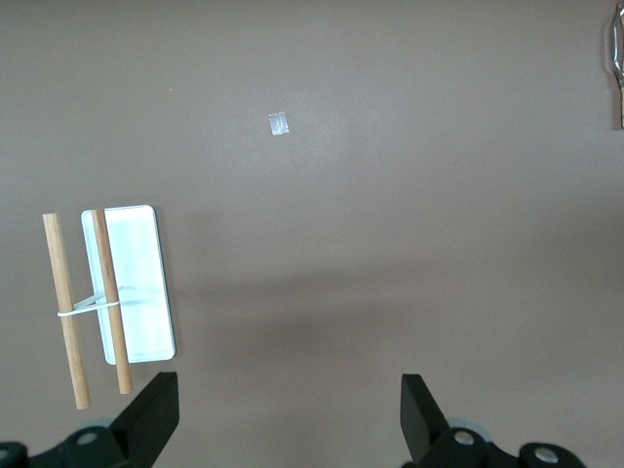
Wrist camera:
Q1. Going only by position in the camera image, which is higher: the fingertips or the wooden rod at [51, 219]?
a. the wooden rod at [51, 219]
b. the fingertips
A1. a. the wooden rod at [51, 219]

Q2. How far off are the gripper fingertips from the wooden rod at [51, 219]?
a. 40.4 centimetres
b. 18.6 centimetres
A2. a. 40.4 centimetres

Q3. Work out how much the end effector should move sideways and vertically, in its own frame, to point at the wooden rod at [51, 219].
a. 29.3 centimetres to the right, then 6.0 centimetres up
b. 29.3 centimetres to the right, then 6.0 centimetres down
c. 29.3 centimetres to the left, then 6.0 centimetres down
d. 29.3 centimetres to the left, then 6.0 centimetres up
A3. d. 29.3 centimetres to the left, then 6.0 centimetres up

